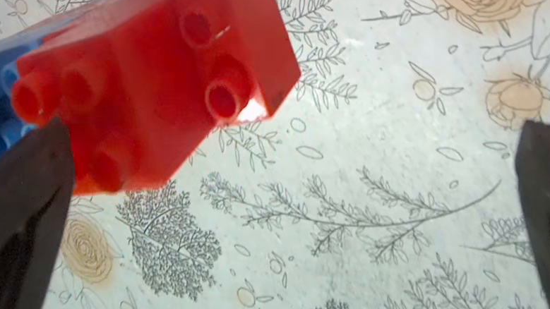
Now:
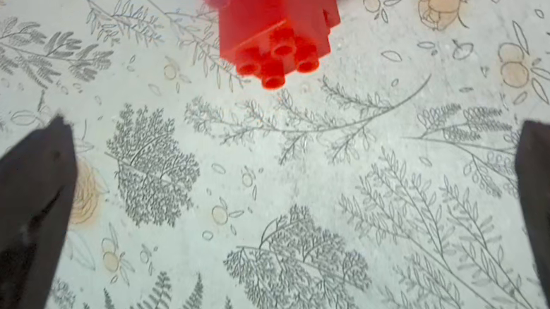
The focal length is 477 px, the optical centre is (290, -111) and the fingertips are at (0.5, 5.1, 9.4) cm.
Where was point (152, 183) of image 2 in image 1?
[169, 255]
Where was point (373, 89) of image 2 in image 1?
[426, 188]
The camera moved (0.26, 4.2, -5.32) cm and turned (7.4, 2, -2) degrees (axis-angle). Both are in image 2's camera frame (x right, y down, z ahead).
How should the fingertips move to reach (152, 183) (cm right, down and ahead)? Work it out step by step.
Same point in image 1: (169, 255)
Lens distortion: small
With the camera's turn undone = (169, 255) rotated by (-7.4, -2, 2) degrees = (120, 364)
Parallax in y = 364 − 183 = 181 px
Pixels from centre = 364 − (-111) = 475 px
Depth = (focal length × move down − pixels from centre × move ahead) / parallax = (477 × 4.2 − 475 × (-5.32)) / 181 = (2003.4 − (-2527)) / 181 = 4530.4 / 181 = 25.0 cm
Right of the camera ≈ -7.3 cm
Down from the camera ≈ 14.5 cm
Offset = (right, down, depth) − fingertips = (-7.3, 14.5, 25.0) − (0.5, 5.1, 9.4) = (-7.8, 9.4, 15.6) cm
Is that point where the fingertips would close? no
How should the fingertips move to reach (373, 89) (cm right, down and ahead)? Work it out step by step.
Same point in image 1: (426, 188)
Lens distortion: small
With the camera's turn undone = (426, 188) rotated by (-7.4, -2, 2) degrees = (408, 283)
Parallax in y = 283 − 89 = 194 px
Pixels from centre = 283 − (-111) = 394 px
Depth = (focal length × move down − pixels from centre × move ahead) / parallax = (477 × 4.2 − 394 × (-5.32)) / 194 = (2003.4 − (-2096.08)) / 194 = 4099.48 / 194 = 21.1 cm
Right of the camera ≈ 3.7 cm
Down from the camera ≈ 8.3 cm
Offset = (right, down, depth) − fingertips = (3.7, 8.3, 21.1) − (0.5, 5.1, 9.4) = (3.2, 3.2, 11.7) cm
Is that point where the fingertips would close? no
